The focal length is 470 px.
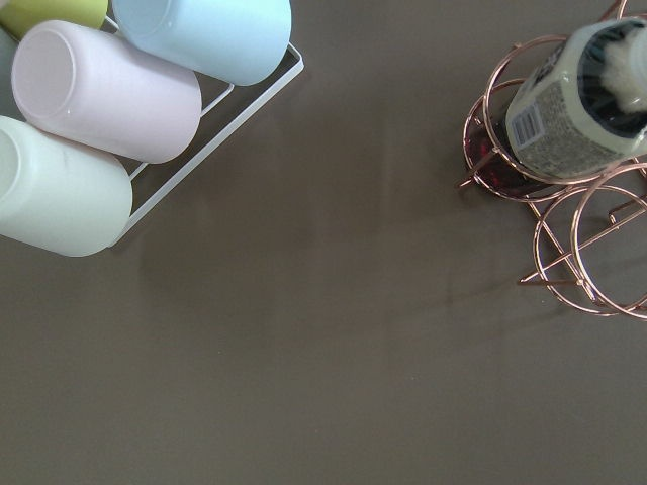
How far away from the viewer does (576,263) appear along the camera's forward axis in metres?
0.264

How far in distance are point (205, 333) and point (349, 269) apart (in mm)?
129

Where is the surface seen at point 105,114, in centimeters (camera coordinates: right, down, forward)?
(-11.8, -7.1, 25.4)

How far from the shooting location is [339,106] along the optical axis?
39.3 centimetres

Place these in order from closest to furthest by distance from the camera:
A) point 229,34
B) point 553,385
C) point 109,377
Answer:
point 229,34 < point 553,385 < point 109,377

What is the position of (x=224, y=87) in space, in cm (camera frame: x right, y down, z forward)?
(-8.4, -13.3, 39.7)

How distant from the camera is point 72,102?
23.9 cm

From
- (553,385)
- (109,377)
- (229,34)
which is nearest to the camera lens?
(229,34)

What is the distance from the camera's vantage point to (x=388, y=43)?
1.293 ft

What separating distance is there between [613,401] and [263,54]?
358mm

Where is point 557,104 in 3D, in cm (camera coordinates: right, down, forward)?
(10.4, -6.3, 21.0)

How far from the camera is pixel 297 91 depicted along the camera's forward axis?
0.396 meters

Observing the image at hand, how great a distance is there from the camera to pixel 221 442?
376 mm

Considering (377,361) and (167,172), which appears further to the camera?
(167,172)

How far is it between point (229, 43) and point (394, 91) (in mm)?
164

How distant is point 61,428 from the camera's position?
1.264 ft

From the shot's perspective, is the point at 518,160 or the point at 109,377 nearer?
the point at 518,160

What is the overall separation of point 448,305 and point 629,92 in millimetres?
217

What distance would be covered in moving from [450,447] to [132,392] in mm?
257

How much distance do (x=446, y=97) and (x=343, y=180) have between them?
0.357 ft

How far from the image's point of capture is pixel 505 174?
1.027 ft

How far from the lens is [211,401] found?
37.9 centimetres

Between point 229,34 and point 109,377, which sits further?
point 109,377
